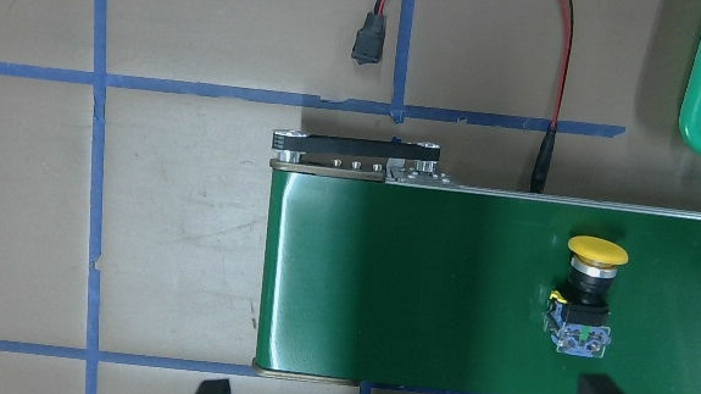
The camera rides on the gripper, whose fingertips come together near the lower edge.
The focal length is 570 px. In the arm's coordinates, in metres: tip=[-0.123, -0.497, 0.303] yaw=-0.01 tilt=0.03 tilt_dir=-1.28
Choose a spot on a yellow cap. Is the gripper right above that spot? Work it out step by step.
Yellow cap: pixel (597, 251)
Going straight down, the gripper lands at: (373, 222)
Offset right in the image ≈ 0.152 m
Offset up in the image ≈ -0.022 m
Image right, in the arm's axes = (cos(yaw), sin(yaw)) = (cos(-0.01), sin(-0.01)) = (1.000, -0.010)
Image up, in the arm's axes = (-sin(yaw), cos(yaw)) = (0.010, 1.000)
Move = offset right × image right + offset up × image up = 0.152 × (1.000, -0.010) + (-0.022) × (0.010, 1.000) = (0.152, -0.024) m
Goal = tip + move = (-0.123, -0.497) + (0.152, -0.024) = (0.029, -0.521) m
Distance to move = √(0.152² + (-0.024)²) = 0.154 m
Lined up (within 0.02 m)? 0.154 ≥ 0.02, so no
